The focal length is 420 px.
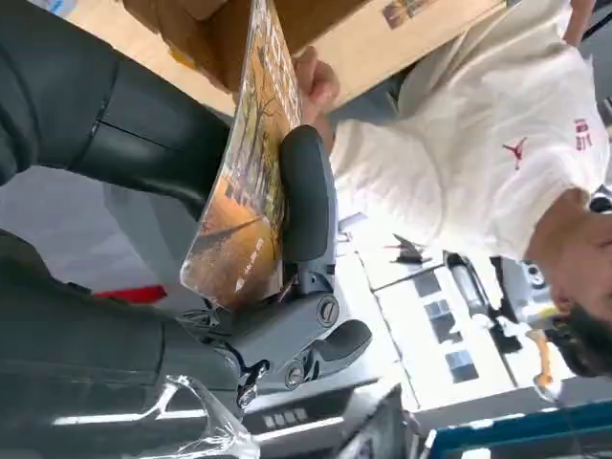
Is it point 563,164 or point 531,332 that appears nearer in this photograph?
point 563,164

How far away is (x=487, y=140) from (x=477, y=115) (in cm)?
4.5

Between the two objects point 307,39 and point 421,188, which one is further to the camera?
point 421,188

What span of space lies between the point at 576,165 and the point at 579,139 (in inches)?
1.81

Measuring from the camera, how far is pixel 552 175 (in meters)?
0.685

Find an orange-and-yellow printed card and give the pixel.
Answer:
[248,183]

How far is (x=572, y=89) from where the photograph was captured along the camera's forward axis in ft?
2.308

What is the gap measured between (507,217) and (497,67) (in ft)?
0.815

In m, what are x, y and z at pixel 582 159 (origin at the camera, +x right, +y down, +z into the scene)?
(0.464, -0.118, 0.713)

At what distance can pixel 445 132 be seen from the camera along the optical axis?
723mm

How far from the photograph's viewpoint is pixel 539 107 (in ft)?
2.285

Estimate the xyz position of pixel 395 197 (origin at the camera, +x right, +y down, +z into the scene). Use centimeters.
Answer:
(14.9, -5.4, 70.4)

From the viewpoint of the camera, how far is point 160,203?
3.871ft

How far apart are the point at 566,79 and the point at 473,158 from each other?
0.198 m

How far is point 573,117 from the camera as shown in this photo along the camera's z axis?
2.307 feet

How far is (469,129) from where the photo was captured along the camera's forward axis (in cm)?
70.8

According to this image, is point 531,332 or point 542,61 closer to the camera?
point 542,61

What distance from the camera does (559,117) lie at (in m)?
0.698
